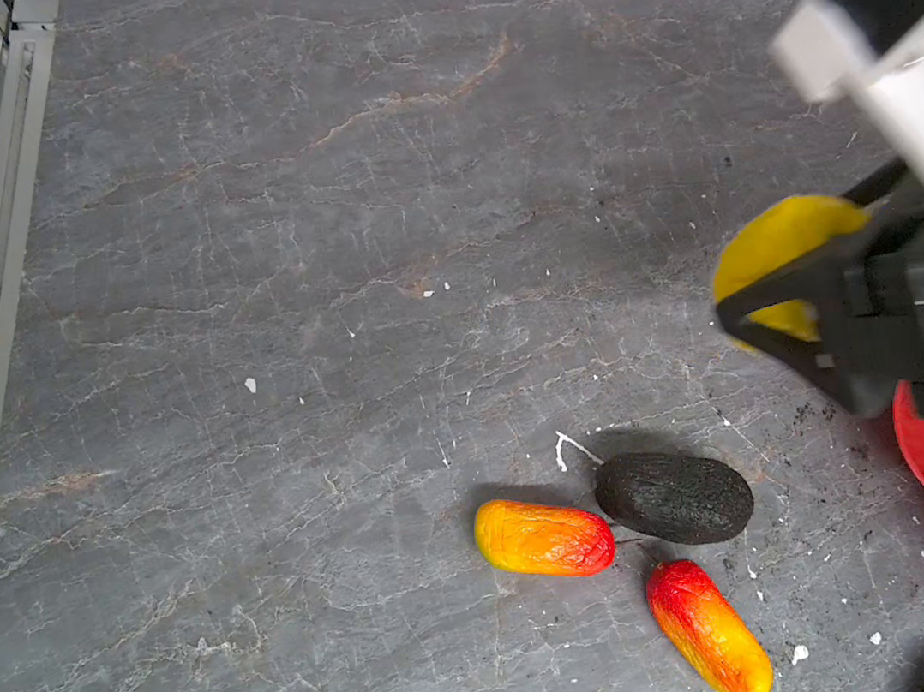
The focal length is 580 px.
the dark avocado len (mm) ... 90
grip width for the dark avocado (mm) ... 48
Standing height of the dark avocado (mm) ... 48
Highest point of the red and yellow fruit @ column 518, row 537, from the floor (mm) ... 35
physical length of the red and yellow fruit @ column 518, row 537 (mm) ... 80
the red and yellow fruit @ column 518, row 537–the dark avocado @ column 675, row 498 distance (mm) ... 92
